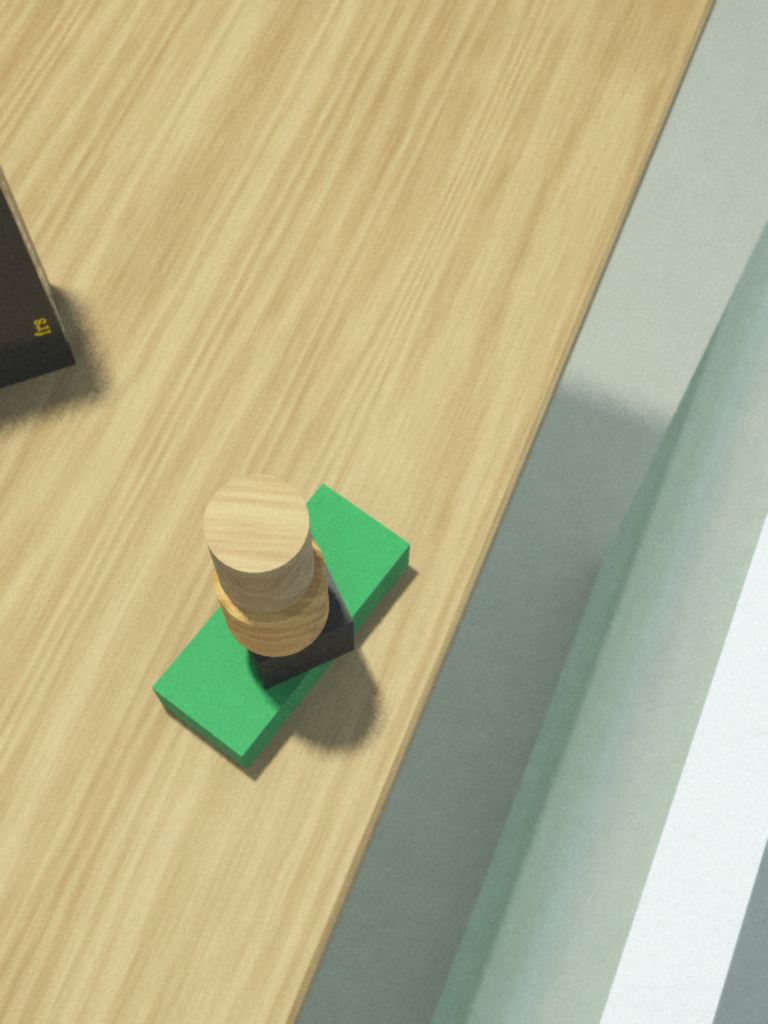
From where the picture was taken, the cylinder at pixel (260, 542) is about 0.327 meters away.
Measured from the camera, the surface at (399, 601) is 0.441 meters away.
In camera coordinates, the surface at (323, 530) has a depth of 0.429 meters.
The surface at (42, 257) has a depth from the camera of 0.491 meters.
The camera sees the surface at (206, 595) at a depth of 0.442 meters.
